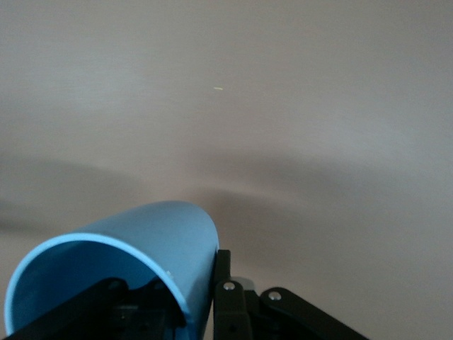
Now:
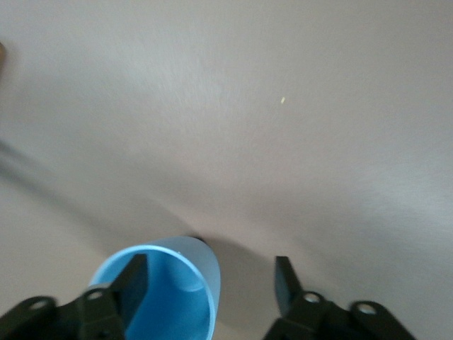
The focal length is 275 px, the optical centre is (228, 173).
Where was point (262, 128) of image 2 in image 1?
[208, 116]
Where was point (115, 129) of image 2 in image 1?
[76, 152]
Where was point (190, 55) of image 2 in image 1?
[127, 67]
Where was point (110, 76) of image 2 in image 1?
[56, 103]
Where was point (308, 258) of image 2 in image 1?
[273, 208]
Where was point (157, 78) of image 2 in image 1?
[102, 95]
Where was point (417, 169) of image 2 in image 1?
[333, 116]
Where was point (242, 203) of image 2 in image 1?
[209, 182]
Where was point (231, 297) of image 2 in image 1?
hidden
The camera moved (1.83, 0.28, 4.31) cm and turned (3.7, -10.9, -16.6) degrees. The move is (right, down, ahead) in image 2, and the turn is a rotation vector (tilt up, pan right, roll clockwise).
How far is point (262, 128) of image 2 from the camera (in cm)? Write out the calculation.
Match in image 1: (208, 116)
Lens distortion: small
With the camera's turn undone = (208, 116) rotated by (-3.7, 10.9, 16.6) degrees = (274, 138)
Disparity in x = 274 - 262 = 12 px
Pixels from centre = 274 - 228 = 46 px
Depth = (focal length × move right - pixels from centre × move ahead) / disparity = (275 × 1.83 - 46 × 4.31) / 12 = (503.25 - 198.26) / 12 = 304.99 / 12 = 25.4 cm
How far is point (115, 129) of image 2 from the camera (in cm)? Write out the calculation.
Match in image 1: (76, 152)
Lens distortion: small
With the camera's turn undone = (76, 152) rotated by (-3.7, 10.9, 16.6) degrees = (147, 139)
Disparity in x = 147 - 115 = 32 px
Pixels from centre = 147 - 228 = -81 px
Depth = (focal length × move right - pixels from centre × move ahead) / disparity = (275 × 1.83 - (-81) × 4.31) / 32 = (503.25 - (-349.11)) / 32 = 852.36 / 32 = 26.6 cm
